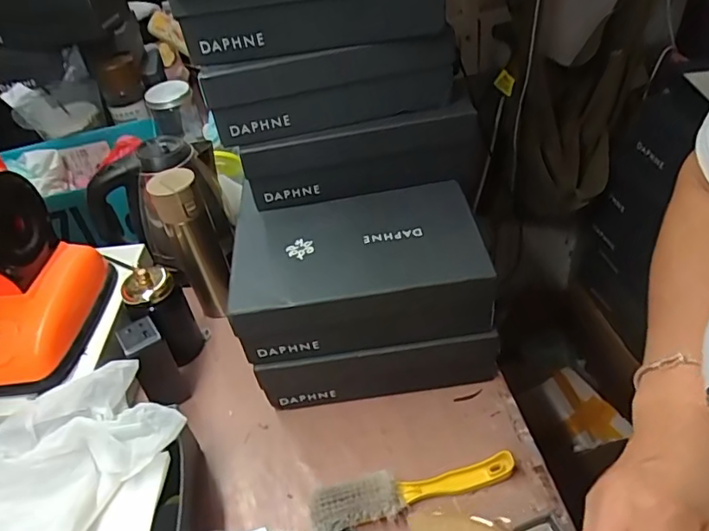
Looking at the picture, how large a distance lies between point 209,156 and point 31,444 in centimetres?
47.6

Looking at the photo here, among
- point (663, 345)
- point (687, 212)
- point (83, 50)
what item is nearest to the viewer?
point (663, 345)

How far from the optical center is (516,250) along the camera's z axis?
975mm

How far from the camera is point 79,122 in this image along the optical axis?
3.469 feet

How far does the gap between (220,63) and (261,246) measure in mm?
214

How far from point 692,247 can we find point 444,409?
0.38m

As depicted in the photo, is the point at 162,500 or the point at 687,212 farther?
the point at 162,500

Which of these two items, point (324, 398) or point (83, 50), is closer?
point (324, 398)

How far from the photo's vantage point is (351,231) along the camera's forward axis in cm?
65.8

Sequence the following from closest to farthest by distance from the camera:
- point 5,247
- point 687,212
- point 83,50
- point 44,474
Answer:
1. point 687,212
2. point 44,474
3. point 5,247
4. point 83,50

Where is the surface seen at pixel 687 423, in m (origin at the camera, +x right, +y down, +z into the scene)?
(0.184, 0.087, 0.295)

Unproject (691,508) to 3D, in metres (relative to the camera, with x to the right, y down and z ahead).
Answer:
(0.164, 0.119, 0.260)

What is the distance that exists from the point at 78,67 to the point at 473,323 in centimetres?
87.6

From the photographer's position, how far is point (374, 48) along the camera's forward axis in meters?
0.61

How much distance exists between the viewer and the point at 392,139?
671 millimetres

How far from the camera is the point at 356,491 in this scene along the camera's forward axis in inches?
22.76

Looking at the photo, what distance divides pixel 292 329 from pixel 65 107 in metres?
0.78

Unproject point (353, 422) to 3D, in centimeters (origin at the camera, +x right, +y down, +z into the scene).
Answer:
(-0.2, 20.2, 68.9)

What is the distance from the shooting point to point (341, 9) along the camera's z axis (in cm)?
58.0

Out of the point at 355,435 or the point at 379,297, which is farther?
the point at 355,435

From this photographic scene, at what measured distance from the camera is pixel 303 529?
1.875 ft

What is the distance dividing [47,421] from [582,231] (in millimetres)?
1052

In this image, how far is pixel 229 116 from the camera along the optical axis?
63.3 cm
